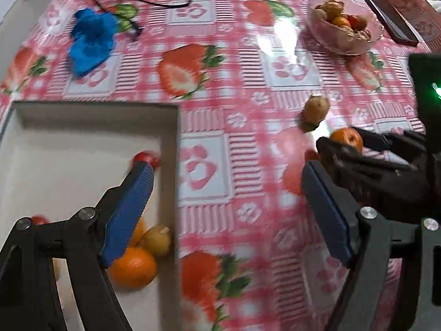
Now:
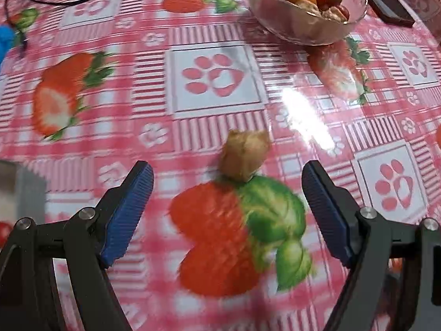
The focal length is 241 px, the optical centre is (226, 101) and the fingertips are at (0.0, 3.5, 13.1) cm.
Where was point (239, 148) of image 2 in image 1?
[316, 104]
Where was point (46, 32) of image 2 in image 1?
[155, 25]
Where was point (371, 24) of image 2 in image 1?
[385, 43]
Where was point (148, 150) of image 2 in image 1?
[258, 106]
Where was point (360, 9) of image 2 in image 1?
[378, 33]
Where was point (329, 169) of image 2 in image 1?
[360, 126]
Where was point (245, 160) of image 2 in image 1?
[319, 111]
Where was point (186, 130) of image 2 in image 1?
[280, 97]
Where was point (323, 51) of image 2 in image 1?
[354, 59]
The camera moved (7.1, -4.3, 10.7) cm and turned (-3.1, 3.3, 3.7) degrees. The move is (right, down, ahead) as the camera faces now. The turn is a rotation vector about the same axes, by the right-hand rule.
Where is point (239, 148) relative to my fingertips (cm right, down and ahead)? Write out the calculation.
Match in image 1: (316, 104)
Lens distortion: small
Corrected for the turn = (316, 104) rotated by (3.1, -3.3, -3.7) degrees = (300, 86)
Parallax in y = 86 - 148 = -62 px
Pixels from centre = 86 - 101 = -15 px
Depth = (focal length × move down - pixels from centre × move ahead) / parallax = (241 × (-4.3) - (-15) × 10.7) / (-62) = (-1036.3 - (-160.5)) / (-62) = -875.8 / (-62) = 14.1 cm
Right of the camera = (x - centre x) × depth / focal length = (239 - 226) × 14.1 / 241 = 0.8 cm
Down from the camera = (y - centre y) × depth / focal length = (148 - 101) × 14.1 / 241 = 2.7 cm
Offset = (right, down, depth) - fingertips = (0.8, 2.7, 14.1) - (0.0, 3.5, 13.1) = (0.8, -0.8, 1.0) cm
Between the fingers? maybe
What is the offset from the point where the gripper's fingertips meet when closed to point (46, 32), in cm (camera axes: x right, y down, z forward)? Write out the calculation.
Match in image 1: (155, 25)
Lens distortion: too large to triangulate
Estimated depth ≈ 20.7 cm
Right of the camera ≈ -20.2 cm
Down from the camera ≈ -7.8 cm
Offset = (right, down, depth) - fingertips = (-20.2, -7.8, 20.7) - (0.0, 3.5, 13.1) = (-20.2, -11.3, 7.6) cm
Between the fingers? no
